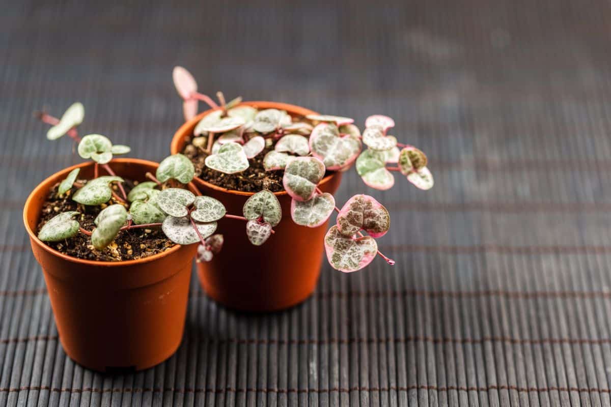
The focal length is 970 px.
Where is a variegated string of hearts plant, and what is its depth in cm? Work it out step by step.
Pixel: (306, 167)
Endpoints: (184, 110), (425, 189)
Size in the image = √((425 - 184)² + (189 - 110)²) = 254 px
Actual size ≈ 8.9 cm
Depth = focal length · actual size / size in the image = 970 · 8.9 / 254 = 34.0 cm
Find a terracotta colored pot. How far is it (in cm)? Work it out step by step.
Pixel: (113, 292)
Endpoints: (56, 173), (151, 366)
Size in the image = √((151 - 56)² + (366 - 173)²) = 215 px
Actual size ≈ 7.5 cm
Depth = focal length · actual size / size in the image = 970 · 7.5 / 215 = 33.8 cm
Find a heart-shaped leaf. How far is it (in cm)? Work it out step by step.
Pixel: (186, 230)
Endpoints: (161, 228), (214, 232)
Size in the image = √((214 - 161)² + (232 - 228)²) = 53 px
Actual size ≈ 1.7 cm
Depth = focal length · actual size / size in the image = 970 · 1.7 / 53 = 31.1 cm
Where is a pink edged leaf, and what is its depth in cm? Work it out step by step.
Pixel: (349, 251)
Endpoints: (324, 244), (375, 257)
Size in the image = √((375 - 324)² + (257 - 244)²) = 53 px
Actual size ≈ 1.7 cm
Depth = focal length · actual size / size in the image = 970 · 1.7 / 53 = 31.1 cm
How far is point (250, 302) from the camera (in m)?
0.382
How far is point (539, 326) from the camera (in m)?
0.385
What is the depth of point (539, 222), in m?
0.432
